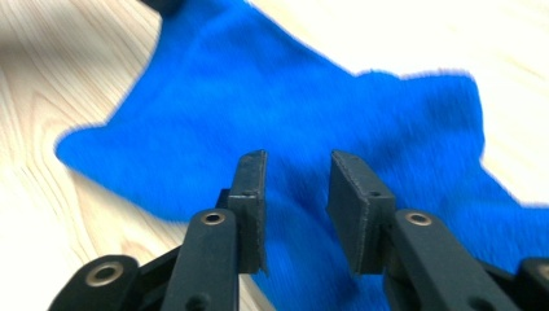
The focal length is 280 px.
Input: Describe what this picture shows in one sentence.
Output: A black two-fingered gripper is open above a rumpled blue cloth lying on a light wood-grain surface.
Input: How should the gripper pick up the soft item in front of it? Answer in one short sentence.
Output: Pinch a raised fold or an edge of the fabric between the fingers and lift gently.
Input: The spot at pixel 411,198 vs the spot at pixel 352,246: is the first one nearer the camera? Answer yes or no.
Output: no
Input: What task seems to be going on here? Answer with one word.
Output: Folding
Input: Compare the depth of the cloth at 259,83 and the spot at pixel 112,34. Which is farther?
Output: the spot at pixel 112,34
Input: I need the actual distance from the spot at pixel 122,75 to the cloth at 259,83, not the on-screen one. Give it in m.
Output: approximately 0.102 m
